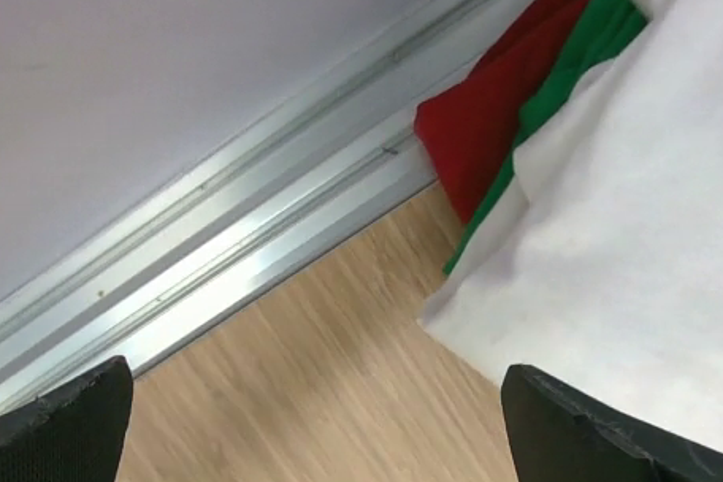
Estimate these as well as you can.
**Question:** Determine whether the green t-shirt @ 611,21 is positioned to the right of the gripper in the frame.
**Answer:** yes

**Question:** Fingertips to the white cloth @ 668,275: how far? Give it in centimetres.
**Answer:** That's about 15.9 centimetres.

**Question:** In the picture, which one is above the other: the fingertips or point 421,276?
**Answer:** In the picture, point 421,276 is above the fingertips.

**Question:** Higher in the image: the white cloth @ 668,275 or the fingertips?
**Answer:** In the image, the white cloth @ 668,275 appears higher than the fingertips.

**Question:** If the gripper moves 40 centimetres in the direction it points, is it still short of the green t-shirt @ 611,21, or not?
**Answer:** no

